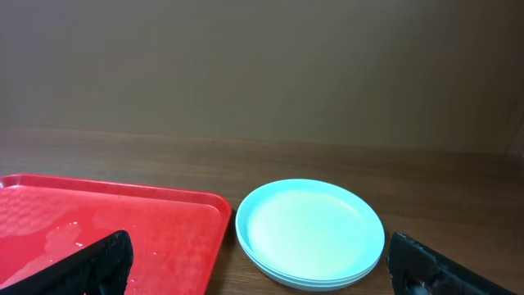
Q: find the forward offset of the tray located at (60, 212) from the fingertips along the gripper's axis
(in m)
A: about 0.23 m
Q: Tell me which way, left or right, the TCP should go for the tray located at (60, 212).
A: left
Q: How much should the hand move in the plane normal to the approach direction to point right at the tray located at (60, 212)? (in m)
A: left: 0.29 m, down: 0.17 m
